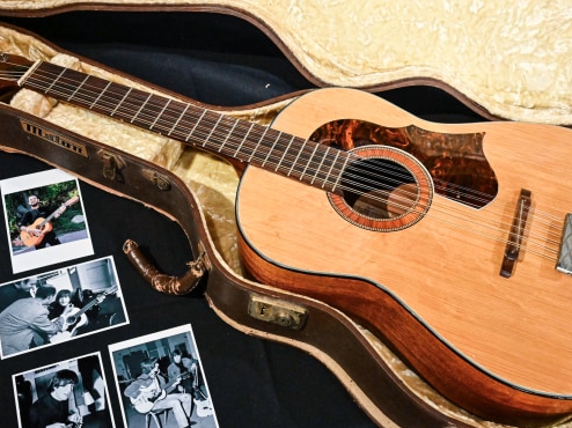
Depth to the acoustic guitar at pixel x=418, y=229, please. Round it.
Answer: 74 cm
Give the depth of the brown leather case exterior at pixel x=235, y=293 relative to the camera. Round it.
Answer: 77 cm
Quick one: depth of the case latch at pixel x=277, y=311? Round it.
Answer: 76 cm
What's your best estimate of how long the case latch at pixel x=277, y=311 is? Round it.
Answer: 7 cm
